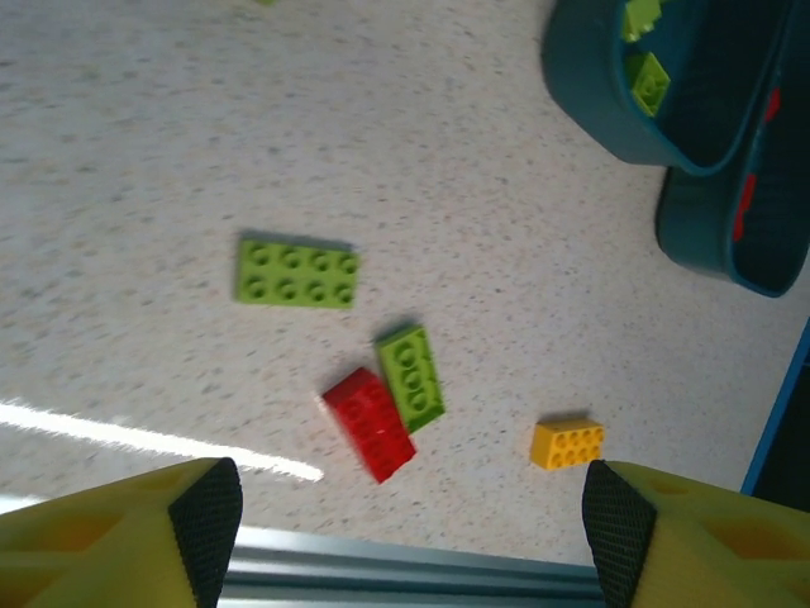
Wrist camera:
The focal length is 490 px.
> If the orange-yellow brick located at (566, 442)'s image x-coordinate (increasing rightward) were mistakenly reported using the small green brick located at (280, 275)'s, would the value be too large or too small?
too small
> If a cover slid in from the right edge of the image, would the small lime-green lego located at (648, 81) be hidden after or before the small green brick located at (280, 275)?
before
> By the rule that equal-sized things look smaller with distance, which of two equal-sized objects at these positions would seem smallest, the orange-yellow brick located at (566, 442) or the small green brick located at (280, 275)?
the orange-yellow brick
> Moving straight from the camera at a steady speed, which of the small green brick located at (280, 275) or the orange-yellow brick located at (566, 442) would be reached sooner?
the small green brick
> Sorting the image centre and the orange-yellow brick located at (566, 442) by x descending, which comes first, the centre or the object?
the object
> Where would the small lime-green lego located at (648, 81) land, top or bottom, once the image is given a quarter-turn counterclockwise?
top
